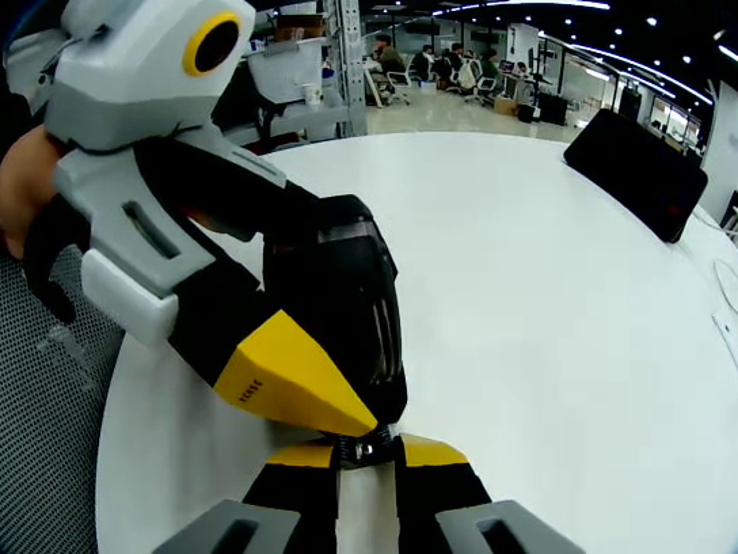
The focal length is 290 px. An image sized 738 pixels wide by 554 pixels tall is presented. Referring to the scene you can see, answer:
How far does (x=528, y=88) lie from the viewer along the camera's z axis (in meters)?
3.317

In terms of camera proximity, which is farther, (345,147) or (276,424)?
(345,147)

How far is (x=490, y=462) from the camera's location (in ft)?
0.341

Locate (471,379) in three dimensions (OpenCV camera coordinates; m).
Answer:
(0.054, 0.052, 0.136)

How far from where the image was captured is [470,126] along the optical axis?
9.127 feet

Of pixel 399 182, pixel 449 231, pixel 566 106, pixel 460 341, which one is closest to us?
pixel 460 341

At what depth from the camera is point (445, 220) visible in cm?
23.6

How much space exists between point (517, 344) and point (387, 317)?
104 millimetres

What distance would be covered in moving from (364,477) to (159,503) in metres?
0.114

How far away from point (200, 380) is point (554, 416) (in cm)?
19.9

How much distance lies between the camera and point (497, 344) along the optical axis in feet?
0.491

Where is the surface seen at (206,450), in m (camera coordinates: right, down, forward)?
(-0.083, 0.087, 0.111)

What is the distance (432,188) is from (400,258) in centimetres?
11.6

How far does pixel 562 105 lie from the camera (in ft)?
10.419

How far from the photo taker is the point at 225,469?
4.12 inches

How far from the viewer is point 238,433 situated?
0.390 ft

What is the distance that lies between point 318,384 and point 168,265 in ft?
0.175

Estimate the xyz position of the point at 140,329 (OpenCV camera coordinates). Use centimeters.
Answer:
(-6.2, 1.3, 6.0)

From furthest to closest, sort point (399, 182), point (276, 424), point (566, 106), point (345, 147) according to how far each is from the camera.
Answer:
point (566, 106) → point (345, 147) → point (399, 182) → point (276, 424)

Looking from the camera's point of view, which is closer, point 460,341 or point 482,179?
point 460,341

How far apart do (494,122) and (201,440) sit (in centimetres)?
394.9

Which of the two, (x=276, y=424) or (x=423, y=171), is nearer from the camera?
(x=276, y=424)

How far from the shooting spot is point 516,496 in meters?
0.089
